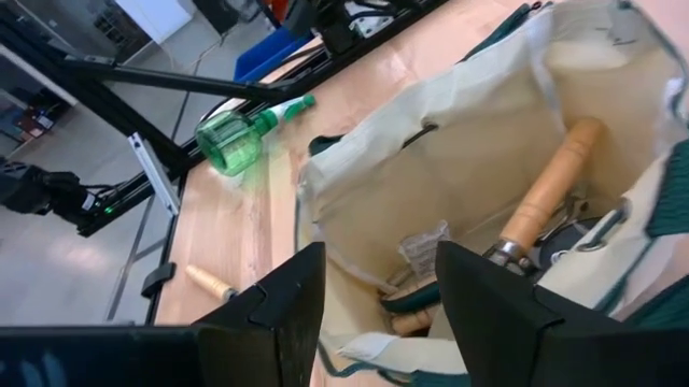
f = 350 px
Q: If the end effector should aim straight at the beige canvas bag near (x=452, y=141), what in-plane move is needed? Tell me briefly.
A: 5.4 cm to the right and 1.3 cm up.
Q: distance from camera to the beige canvas bag near (x=452, y=141)? Tell me briefly.
A: Approximately 21.2 cm.
